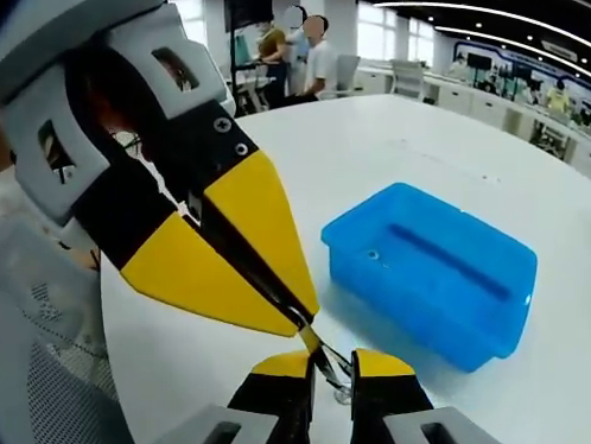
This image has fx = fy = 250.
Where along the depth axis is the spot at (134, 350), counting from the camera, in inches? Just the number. 7
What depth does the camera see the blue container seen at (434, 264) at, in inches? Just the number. 9
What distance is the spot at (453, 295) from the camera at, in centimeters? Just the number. 19
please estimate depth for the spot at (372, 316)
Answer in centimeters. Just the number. 19
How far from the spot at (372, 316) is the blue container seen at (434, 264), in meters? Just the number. 0.09
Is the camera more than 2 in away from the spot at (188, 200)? yes
